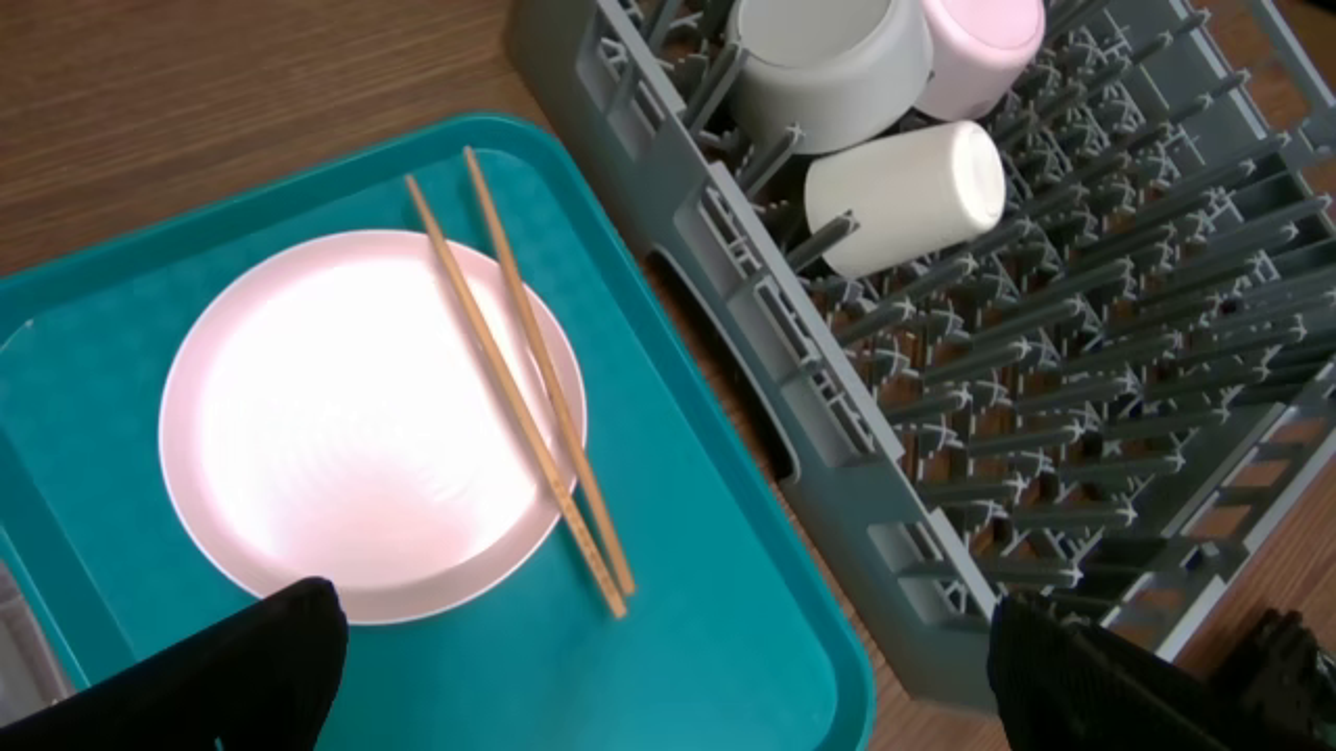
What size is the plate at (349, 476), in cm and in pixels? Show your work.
Actual span ≈ 18.0 cm
Edges: (251, 269), (419, 617)
Span in the image = √((419 − 251)² + (617 − 269)²) = 386 px
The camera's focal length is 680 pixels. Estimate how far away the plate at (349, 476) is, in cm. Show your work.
Distance from the camera = focal length × actual span ÷ span in the image = 680 × 18.0 ÷ 386 = 31.7 cm
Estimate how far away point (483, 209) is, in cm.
34.6
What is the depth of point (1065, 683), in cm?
7.8
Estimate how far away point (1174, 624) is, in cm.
34.3
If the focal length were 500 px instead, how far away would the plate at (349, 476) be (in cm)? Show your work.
Distance from the camera = focal length × actual span ÷ span in the image = 500 × 18.0 ÷ 386 = 23.3 cm
